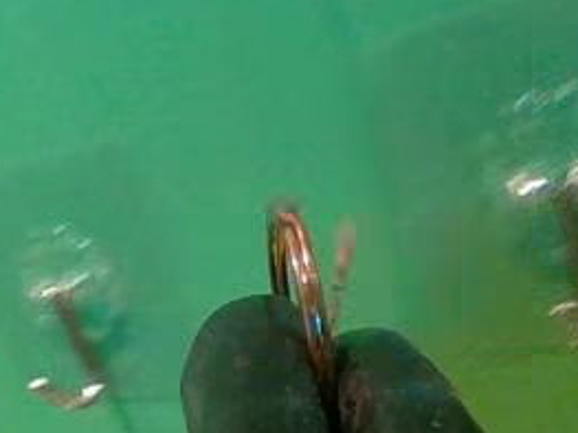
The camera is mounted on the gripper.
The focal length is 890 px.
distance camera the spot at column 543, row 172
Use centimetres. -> approx. 14.8 cm
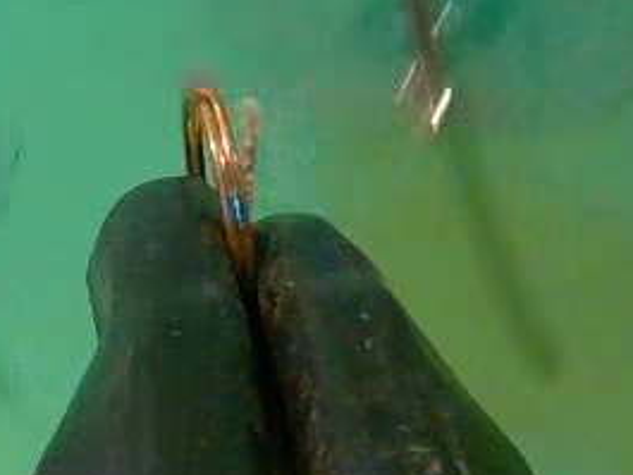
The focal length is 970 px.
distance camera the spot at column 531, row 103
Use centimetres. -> approx. 15.4 cm
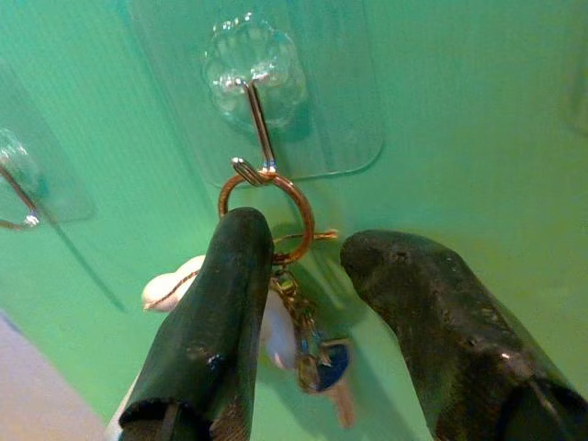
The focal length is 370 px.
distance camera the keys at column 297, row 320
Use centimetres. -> approx. 11.7 cm
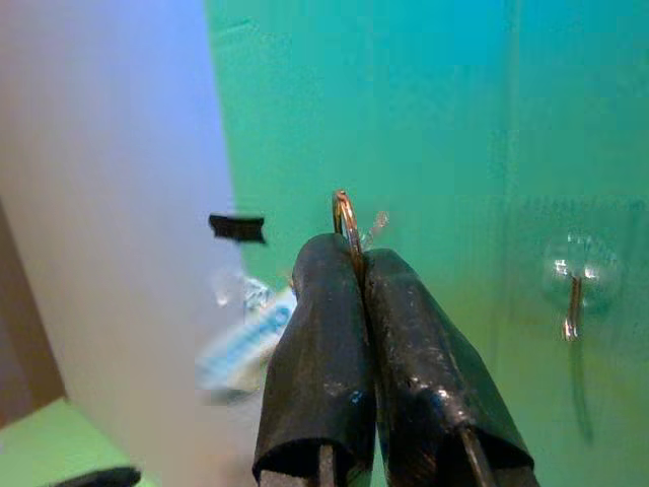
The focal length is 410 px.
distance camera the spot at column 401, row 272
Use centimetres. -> approx. 7.8 cm
